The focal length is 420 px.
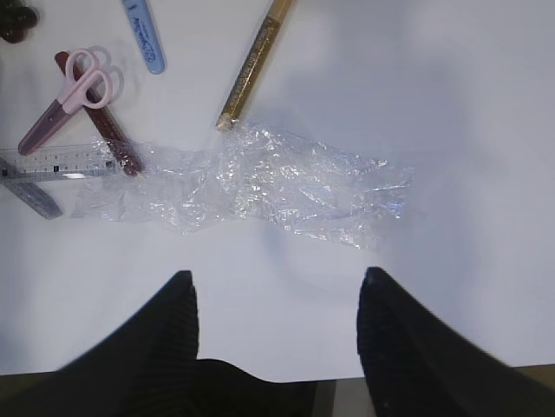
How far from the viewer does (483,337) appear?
1.053 ft

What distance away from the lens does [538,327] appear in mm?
313

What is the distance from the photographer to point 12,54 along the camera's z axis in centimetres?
40.6

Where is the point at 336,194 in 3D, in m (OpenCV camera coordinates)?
(0.046, 0.001, 0.343)

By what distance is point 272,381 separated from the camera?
1.180 ft

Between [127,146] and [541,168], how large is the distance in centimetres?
33.1

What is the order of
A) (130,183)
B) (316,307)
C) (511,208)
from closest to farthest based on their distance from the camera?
(511,208), (316,307), (130,183)

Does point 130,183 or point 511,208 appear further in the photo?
point 130,183

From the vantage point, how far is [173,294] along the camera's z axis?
0.100m

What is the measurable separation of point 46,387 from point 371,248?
29.3 cm

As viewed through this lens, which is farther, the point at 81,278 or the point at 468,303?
the point at 81,278

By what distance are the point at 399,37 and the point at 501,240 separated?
0.171 m

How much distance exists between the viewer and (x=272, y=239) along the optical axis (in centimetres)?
35.5

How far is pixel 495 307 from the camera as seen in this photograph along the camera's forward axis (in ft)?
1.046

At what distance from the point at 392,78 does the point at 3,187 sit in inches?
14.60

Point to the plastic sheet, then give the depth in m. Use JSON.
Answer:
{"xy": [261, 186], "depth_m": 0.357}

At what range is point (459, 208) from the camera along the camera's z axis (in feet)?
1.061

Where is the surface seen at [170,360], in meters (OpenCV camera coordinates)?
(-0.024, 0.036, 0.092)
